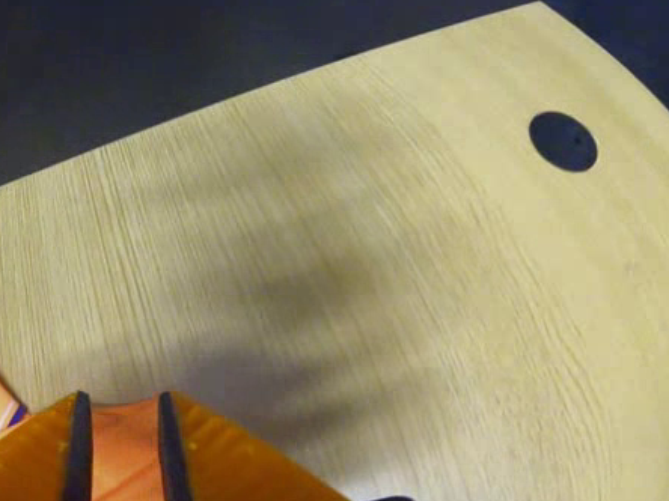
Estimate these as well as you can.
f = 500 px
What's the camera depth reading for the point at (145,291) (centimeters)?
=> 25.5 centimetres.
How far is the point at (336,385) from where the picture was taken (centimeters)?
=> 23.2 centimetres.
How far away does the point at (491,226) sit from the point where this was shot (centimeters)?
=> 28.4 centimetres.
